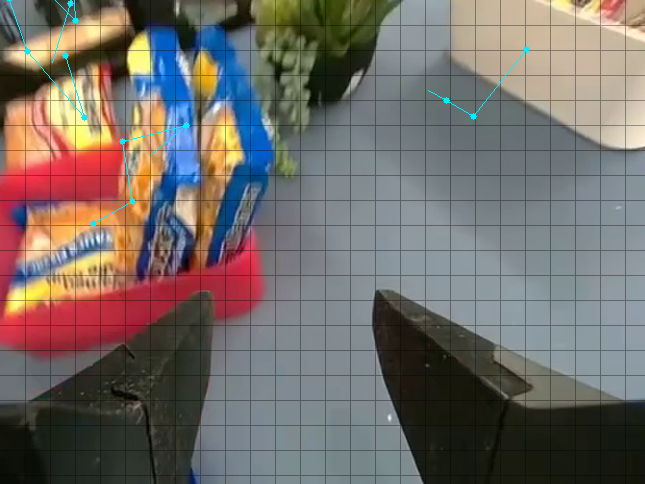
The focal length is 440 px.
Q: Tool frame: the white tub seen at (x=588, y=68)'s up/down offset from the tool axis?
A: Up by 6.0 cm.
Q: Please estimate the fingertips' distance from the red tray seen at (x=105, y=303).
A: 16.2 cm.
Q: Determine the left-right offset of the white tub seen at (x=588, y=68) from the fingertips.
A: Right by 19.4 cm.
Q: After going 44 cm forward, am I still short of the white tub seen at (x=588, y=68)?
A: No.
